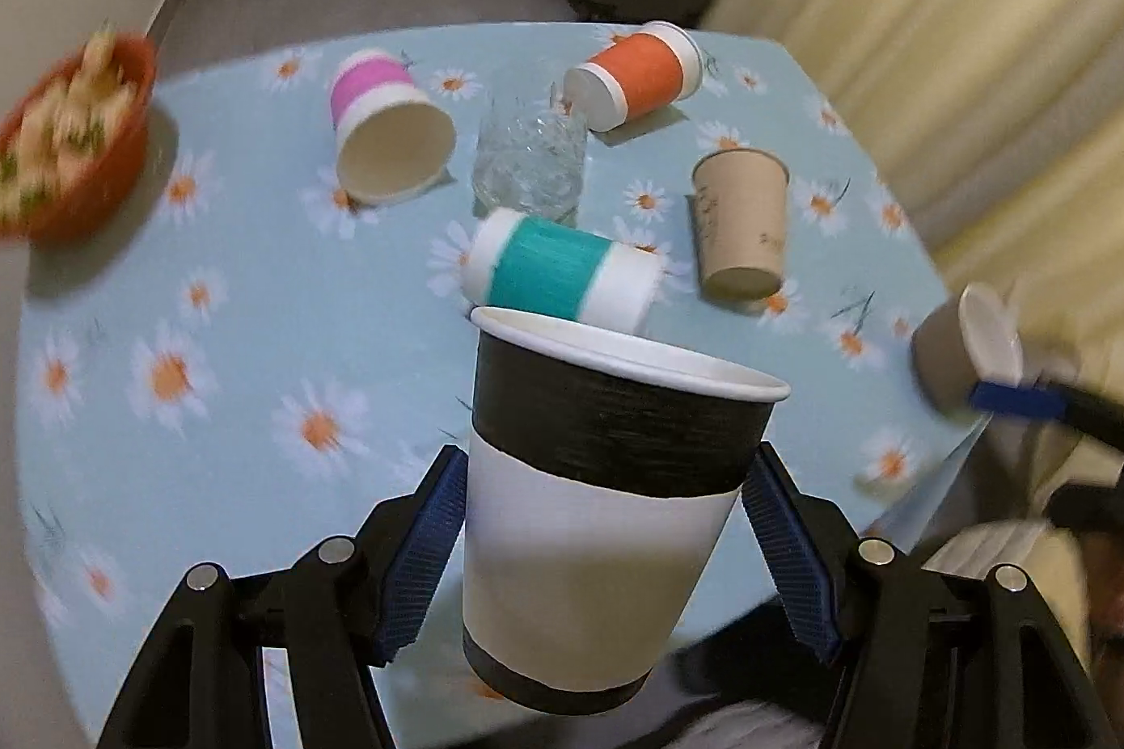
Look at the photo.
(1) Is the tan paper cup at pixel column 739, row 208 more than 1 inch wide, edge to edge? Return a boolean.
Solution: true
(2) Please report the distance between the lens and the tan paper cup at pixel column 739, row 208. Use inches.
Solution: 11.9
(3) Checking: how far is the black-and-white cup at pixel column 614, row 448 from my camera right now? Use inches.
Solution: 3.2
